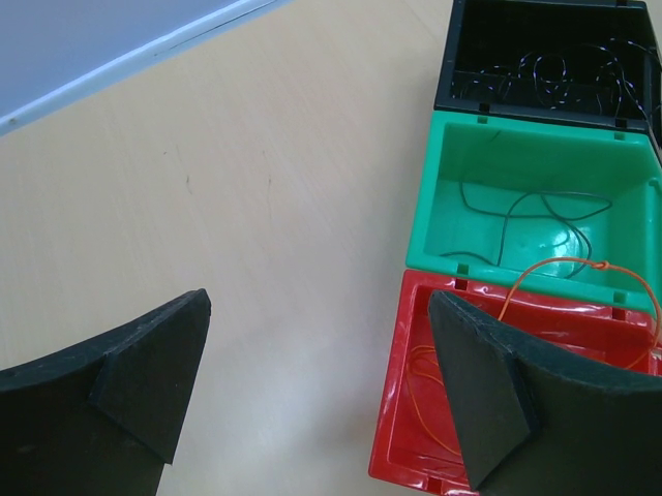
the surface at 321,416 vs the surface at 50,114 nearer camera: surface at 321,416
estimated depth of the surface at 194,259 (centimetres): 34.8
deeper of the surface at 10,222 and the surface at 536,199: surface at 10,222
measured distance the surface at 194,259 to the surface at 375,473 (centimetres): 22.5
the surface at 375,473 distance from viewpoint (centimetres): 21.2
the surface at 150,333 range from camera (centimetres): 10.4
